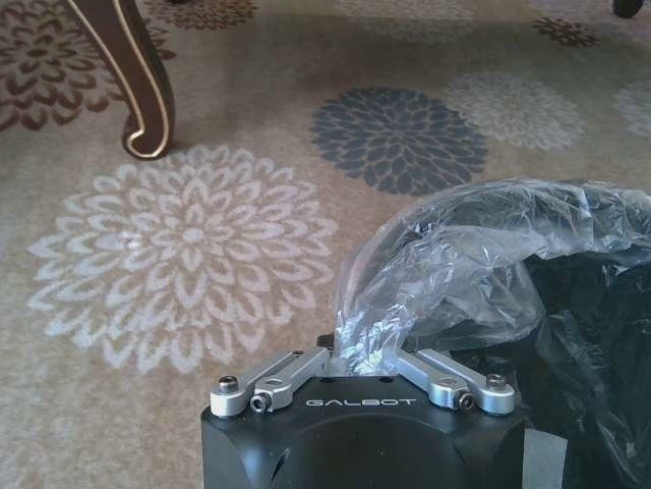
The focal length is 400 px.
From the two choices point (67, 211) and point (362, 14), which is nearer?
point (67, 211)

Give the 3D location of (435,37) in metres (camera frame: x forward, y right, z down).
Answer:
(1.172, 0.316, -0.626)

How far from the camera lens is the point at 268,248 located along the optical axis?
0.630m

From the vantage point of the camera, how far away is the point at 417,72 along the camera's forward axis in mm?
1027

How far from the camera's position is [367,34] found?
114.2 centimetres

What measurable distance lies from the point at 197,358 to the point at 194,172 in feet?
1.163

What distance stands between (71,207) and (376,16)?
40.89 inches

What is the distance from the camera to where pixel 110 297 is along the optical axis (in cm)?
54.9

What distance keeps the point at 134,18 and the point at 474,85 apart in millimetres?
799

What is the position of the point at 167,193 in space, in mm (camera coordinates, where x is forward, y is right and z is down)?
(682, -275, -97)

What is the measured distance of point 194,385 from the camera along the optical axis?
488 millimetres

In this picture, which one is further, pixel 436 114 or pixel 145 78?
pixel 436 114

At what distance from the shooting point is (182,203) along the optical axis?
67.0 centimetres

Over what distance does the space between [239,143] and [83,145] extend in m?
0.283

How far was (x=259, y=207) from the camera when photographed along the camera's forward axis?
683mm

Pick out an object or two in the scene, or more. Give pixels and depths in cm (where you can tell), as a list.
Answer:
- curved table leg [143, 92]: 63.1 cm
- plastic bag [448, 265]

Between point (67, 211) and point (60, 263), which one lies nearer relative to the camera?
point (60, 263)

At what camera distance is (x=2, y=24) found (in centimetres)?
96.2
